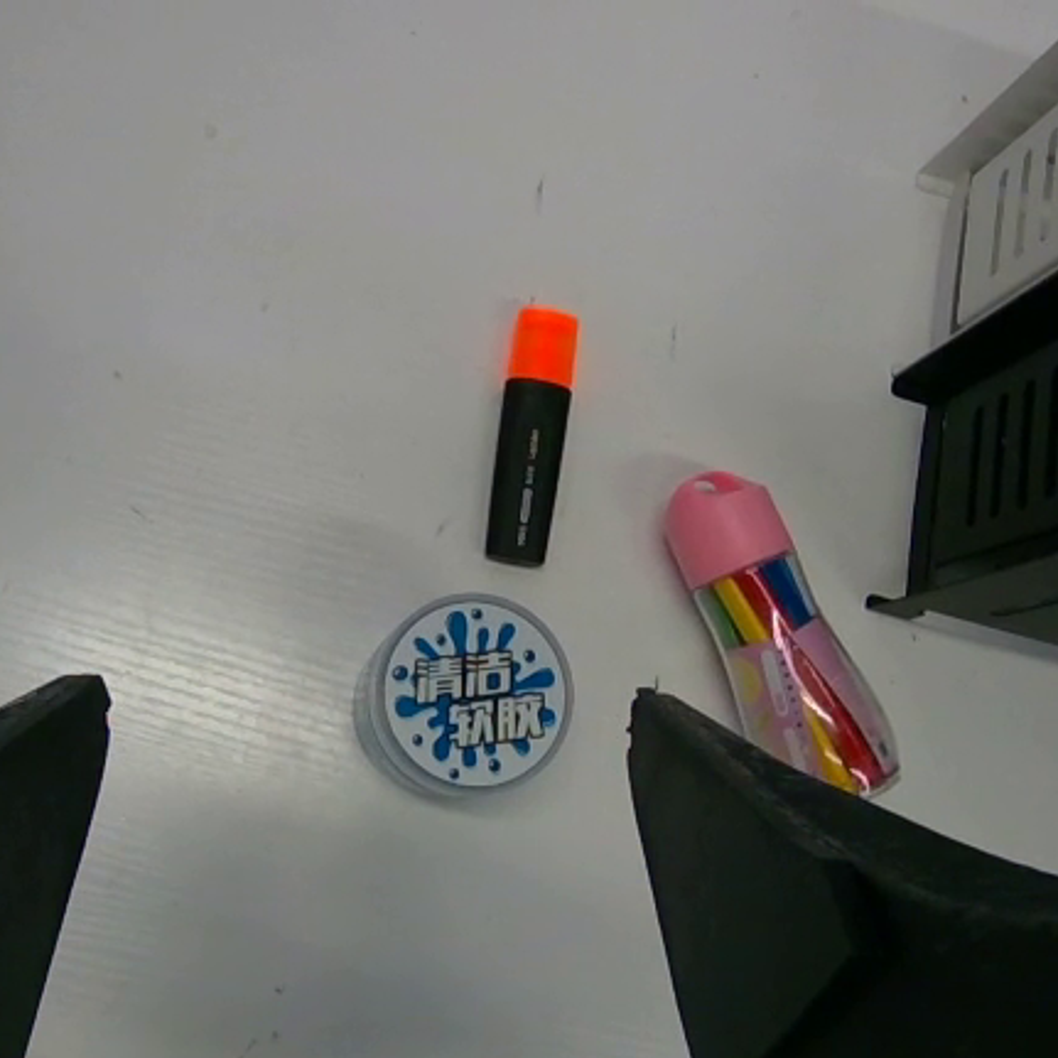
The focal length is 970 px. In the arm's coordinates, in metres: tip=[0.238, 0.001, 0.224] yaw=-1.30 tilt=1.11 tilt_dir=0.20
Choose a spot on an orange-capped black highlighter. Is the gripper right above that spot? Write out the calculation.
Orange-capped black highlighter: at (533, 418)
Going straight down, the gripper lands at: (295, 768)
Gap right in the picture ~ 0.088 m
Gap up in the picture ~ 0.137 m
Picture right, in the arm's axes = (cos(yaw), sin(yaw)) = (cos(-1.30), sin(-1.30)) = (0.267, -0.964)
Picture up, in the arm's axes = (-sin(yaw), cos(yaw)) = (0.964, 0.267)
Move = gap right * picture right + gap up * picture up = 0.088 * (0.267, -0.964) + 0.137 * (0.964, 0.267) = (0.156, -0.048) m
Target = tip + move = (0.238, 0.001) + (0.156, -0.048) = (0.394, -0.047) m
Distance to move = sqrt(0.156**2 + (-0.048)**2) = 0.163 m
Lined up (within 0.02 m)? 0.163 >= 0.02, so no
